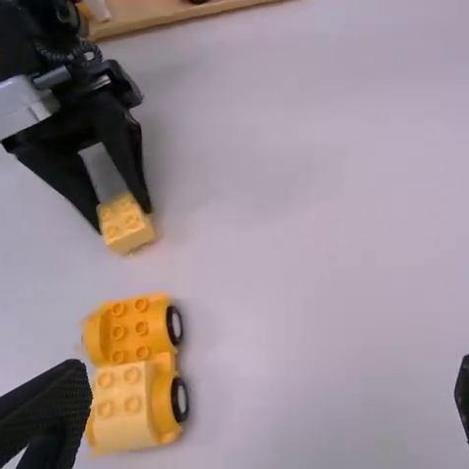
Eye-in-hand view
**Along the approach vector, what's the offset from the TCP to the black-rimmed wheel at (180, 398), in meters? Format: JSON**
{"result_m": 0.101}

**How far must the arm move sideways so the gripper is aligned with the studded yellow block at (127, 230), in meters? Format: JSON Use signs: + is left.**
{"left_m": 0.107}

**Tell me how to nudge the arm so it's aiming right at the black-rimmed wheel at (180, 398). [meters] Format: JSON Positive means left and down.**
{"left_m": 0.057, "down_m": 0.122}

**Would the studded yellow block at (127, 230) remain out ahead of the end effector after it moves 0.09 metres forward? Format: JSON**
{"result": true}

